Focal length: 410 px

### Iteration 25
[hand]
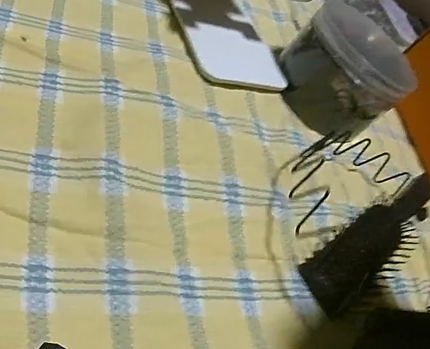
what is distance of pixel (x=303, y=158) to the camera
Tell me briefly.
The z-distance from the camera to pixel (x=303, y=158) is 23.7 centimeters.


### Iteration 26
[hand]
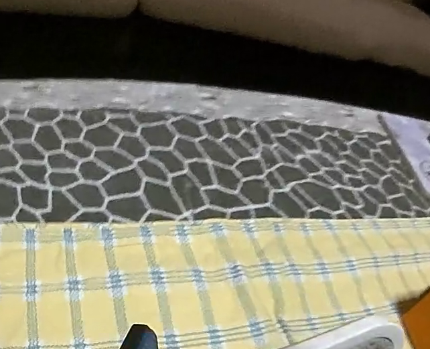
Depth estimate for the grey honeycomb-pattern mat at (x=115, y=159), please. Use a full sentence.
The grey honeycomb-pattern mat at (x=115, y=159) is at a depth of 35.1 centimeters.

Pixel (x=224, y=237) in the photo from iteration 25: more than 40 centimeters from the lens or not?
no

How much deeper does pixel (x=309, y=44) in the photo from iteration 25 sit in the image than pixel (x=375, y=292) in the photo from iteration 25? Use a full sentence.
From the camera, pixel (x=309, y=44) in the photo from iteration 25 is more distant than pixel (x=375, y=292) in the photo from iteration 25 by 4.0 centimeters.

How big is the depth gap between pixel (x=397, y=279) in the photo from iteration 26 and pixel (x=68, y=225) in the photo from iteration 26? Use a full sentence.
Along the optical axis, pixel (x=397, y=279) in the photo from iteration 26 lies beyond pixel (x=68, y=225) in the photo from iteration 26 by 5.2 centimeters.

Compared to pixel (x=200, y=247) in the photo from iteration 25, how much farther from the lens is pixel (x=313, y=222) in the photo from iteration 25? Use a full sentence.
Along the optical axis, pixel (x=313, y=222) in the photo from iteration 25 lies beyond pixel (x=200, y=247) in the photo from iteration 25 by 4.5 centimeters.

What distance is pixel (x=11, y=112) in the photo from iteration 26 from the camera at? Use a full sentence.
From the look of it, pixel (x=11, y=112) in the photo from iteration 26 is 35.8 centimeters from the camera.

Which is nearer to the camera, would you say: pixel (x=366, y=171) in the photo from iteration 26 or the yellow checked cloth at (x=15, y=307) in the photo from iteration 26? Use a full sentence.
Between pixel (x=366, y=171) in the photo from iteration 26 and the yellow checked cloth at (x=15, y=307) in the photo from iteration 26, the one closer to the camera is the yellow checked cloth at (x=15, y=307) in the photo from iteration 26.

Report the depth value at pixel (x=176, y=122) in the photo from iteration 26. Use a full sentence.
Pixel (x=176, y=122) in the photo from iteration 26 has a depth from the camera of 41.2 centimeters.

